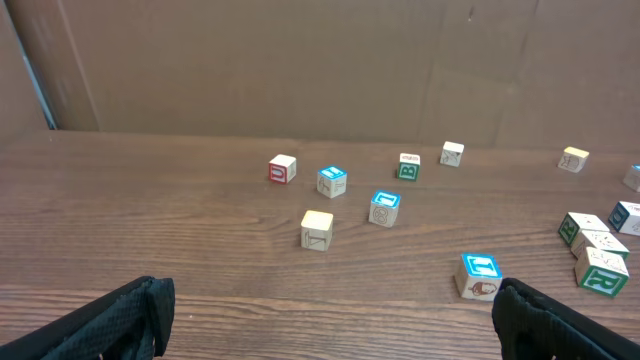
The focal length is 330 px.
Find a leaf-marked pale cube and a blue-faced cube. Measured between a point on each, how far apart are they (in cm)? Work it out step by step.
Leaf-marked pale cube: pixel (601, 269), depth ≈ 30.6 cm
Blue-faced cube: pixel (478, 274), depth ≈ 29.2 cm
Offset in the image plane ≈ 12.5 cm
Depth offset = 30.6 - 29.2 = 1.4 cm
Total distance = √(offset in the image plane² + depth offset²) = √(12.5² + 1.4²) = 12.6 cm
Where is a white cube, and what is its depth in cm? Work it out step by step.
Location: (332, 175)
Edge pixels: (332, 166), (332, 197)
Size in pixels = 197 - 166 = 31 px
Actual size ≈ 4.3 cm
Distance = focal length × actual size / size in pixels = 330 × 4.3 / 31 = 45.8 cm
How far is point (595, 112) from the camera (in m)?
0.586
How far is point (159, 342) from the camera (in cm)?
9.3
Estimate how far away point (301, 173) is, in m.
0.504
